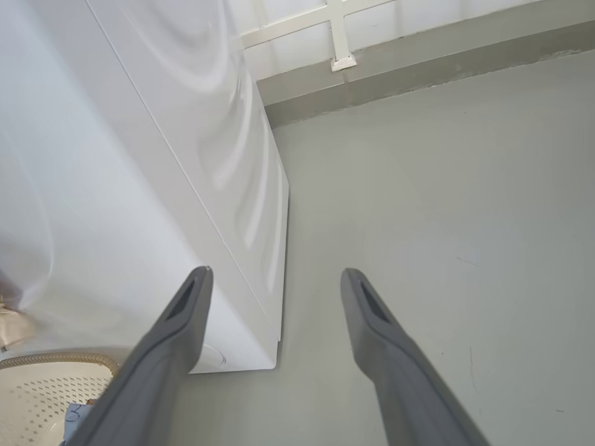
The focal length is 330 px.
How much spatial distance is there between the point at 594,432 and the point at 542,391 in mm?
50

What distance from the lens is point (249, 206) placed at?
42.1cm

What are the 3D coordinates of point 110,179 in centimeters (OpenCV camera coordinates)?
(-12.5, -2.9, 20.9)

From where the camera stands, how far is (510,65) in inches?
33.13

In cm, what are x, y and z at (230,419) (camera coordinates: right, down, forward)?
(-8.3, 24.7, 40.3)

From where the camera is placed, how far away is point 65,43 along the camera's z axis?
0.164 metres

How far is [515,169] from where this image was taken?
1.930 feet

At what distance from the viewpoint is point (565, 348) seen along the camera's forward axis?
370 mm

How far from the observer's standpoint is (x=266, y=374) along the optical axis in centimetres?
43.5

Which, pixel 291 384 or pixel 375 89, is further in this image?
pixel 375 89

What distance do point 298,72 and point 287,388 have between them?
2.952 ft

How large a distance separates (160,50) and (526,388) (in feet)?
1.566

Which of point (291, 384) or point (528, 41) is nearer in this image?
point (291, 384)

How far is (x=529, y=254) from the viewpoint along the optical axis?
1.518 feet

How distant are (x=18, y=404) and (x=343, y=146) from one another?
2.506 ft

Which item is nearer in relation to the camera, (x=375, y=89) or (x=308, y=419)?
(x=308, y=419)

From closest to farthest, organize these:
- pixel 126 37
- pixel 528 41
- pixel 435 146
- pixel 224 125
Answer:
pixel 126 37 → pixel 224 125 → pixel 435 146 → pixel 528 41

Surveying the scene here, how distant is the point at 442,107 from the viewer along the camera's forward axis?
799 millimetres

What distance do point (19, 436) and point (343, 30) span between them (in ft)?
3.523

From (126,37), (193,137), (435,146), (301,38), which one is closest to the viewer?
(126,37)

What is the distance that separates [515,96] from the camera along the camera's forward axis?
0.746m

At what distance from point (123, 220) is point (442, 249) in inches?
17.33

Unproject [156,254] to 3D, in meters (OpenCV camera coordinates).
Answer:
(-0.116, 0.026, 0.260)
